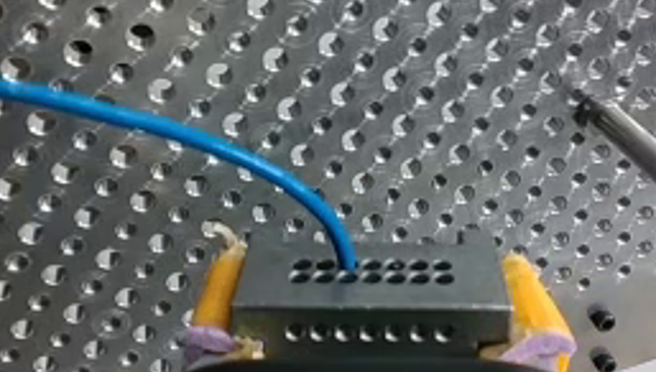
depth of pixel (532, 64)
No need to be exact.

around 288 mm

is the camera less than 500 mm away from pixel (151, 24)
Return a boolean.

true

What distance is pixel (524, 347) from the camera at? No need to be exact.

around 113 mm

